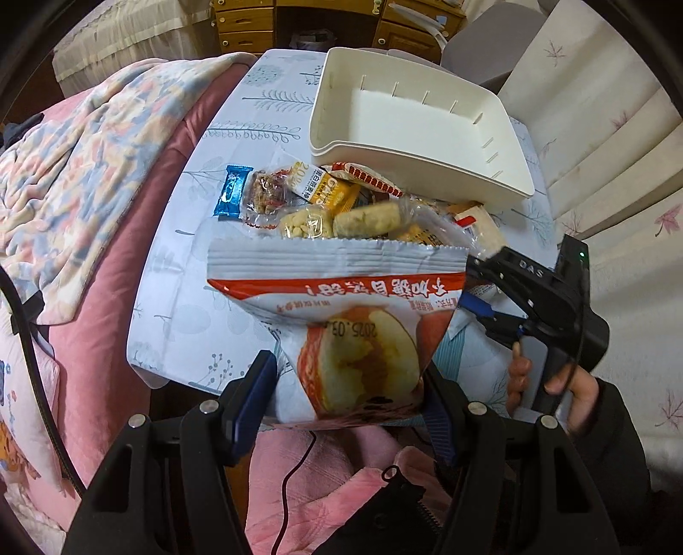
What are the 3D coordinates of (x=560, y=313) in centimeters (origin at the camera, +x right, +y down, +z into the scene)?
(16.2, 1.8, 14.2)

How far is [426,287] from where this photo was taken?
8.4 cm

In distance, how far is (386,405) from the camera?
8.5 centimetres

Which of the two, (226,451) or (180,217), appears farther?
(180,217)

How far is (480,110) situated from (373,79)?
8.45 inches

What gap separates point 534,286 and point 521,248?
0.836 feet

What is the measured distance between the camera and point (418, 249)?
0.272 ft

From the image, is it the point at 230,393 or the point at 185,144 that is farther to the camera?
the point at 185,144

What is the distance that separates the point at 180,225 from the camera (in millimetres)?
295

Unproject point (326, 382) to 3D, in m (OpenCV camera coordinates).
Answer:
(-0.004, 0.030, 0.081)

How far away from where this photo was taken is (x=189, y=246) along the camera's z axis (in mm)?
291

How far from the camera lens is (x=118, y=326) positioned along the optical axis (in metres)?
0.409

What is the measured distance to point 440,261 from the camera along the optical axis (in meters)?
0.085

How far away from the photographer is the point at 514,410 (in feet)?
0.545

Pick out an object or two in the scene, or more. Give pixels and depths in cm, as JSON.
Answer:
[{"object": "red-and-white cake packet", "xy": [342, 316], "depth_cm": 8.0}, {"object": "patterned tablecloth", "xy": [239, 141], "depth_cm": 32.9}, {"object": "empty white bin", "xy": [418, 128], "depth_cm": 37.4}]

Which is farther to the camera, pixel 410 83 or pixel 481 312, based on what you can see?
pixel 410 83

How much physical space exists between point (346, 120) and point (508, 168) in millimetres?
274

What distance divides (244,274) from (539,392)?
21.8 cm
